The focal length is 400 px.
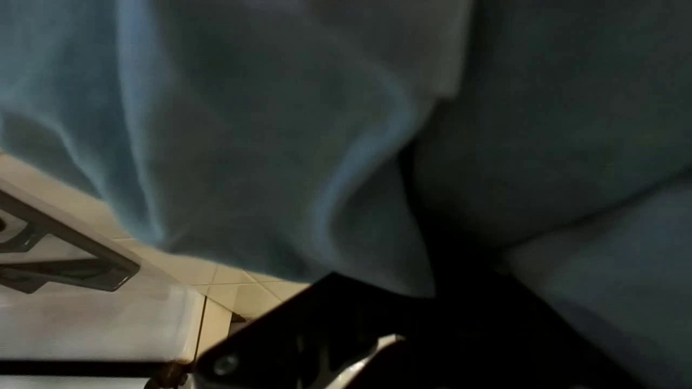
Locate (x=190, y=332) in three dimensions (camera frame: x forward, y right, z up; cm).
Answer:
(43.4, -17.2, -14.9)

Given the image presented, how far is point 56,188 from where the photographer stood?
0.270m

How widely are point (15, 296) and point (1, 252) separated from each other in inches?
7.42

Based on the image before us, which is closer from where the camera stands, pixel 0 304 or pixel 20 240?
pixel 20 240

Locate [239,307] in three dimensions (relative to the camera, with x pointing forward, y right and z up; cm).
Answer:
(48.8, -13.3, -13.6)

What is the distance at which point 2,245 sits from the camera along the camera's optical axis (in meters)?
0.349

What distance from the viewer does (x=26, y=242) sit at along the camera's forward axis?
0.337 m

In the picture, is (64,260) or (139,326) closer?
(64,260)

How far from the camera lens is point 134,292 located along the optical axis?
1.531 feet

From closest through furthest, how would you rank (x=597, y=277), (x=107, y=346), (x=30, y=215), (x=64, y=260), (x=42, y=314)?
1. (x=597, y=277)
2. (x=30, y=215)
3. (x=64, y=260)
4. (x=107, y=346)
5. (x=42, y=314)

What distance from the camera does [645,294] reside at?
2.88 inches

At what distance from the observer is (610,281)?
0.077 m

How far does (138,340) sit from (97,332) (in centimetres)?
5.9

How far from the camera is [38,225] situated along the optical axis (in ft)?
1.074

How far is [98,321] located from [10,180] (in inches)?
10.19

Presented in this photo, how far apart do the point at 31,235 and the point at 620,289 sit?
1.348 ft

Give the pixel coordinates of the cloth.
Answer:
(227, 135)

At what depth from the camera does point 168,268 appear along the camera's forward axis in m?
0.385
